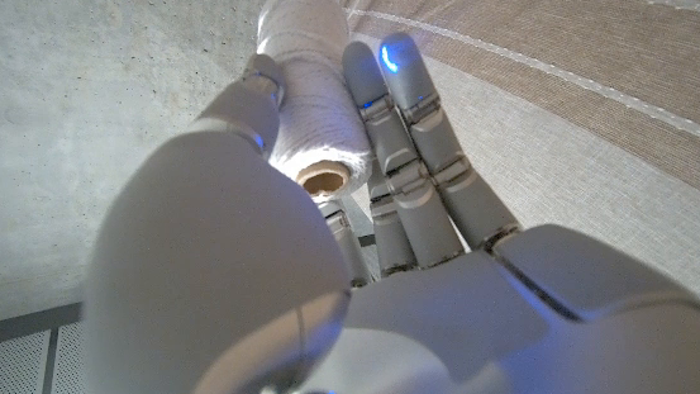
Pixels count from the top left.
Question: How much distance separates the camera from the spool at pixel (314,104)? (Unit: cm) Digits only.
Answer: 11.6

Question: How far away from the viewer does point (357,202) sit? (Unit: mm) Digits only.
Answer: 920

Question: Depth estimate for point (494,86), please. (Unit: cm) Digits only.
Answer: 55.1

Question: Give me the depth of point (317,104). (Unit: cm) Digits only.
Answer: 11.6

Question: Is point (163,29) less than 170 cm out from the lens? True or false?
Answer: True.

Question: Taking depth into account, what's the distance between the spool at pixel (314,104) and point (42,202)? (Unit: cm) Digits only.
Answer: 116.8

